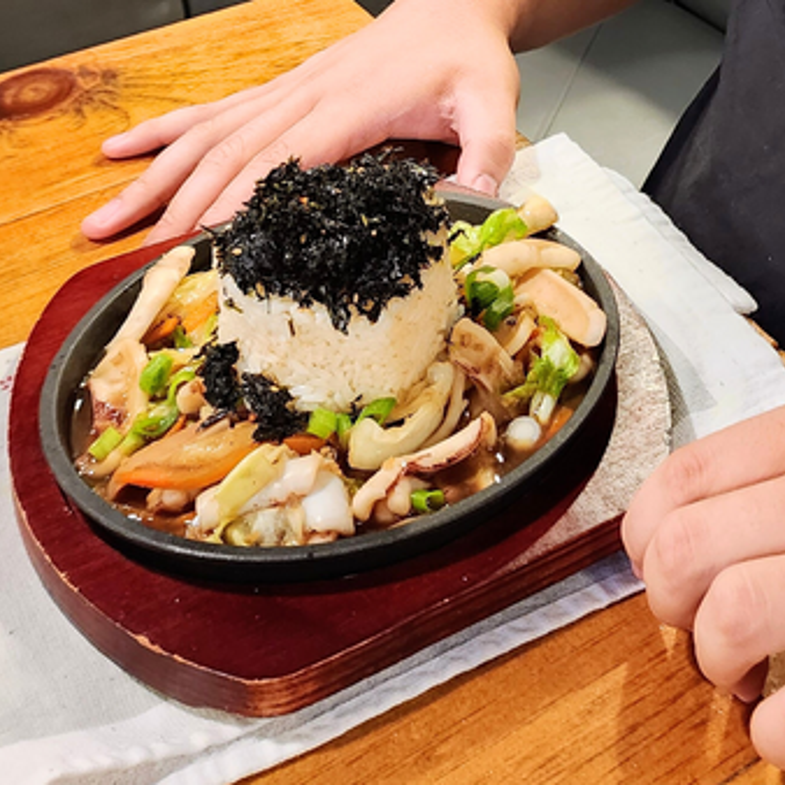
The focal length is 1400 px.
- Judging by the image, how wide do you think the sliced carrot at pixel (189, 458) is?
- 2.5 cm.
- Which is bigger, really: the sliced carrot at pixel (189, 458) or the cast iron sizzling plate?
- The cast iron sizzling plate.
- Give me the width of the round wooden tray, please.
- 23.4 cm.
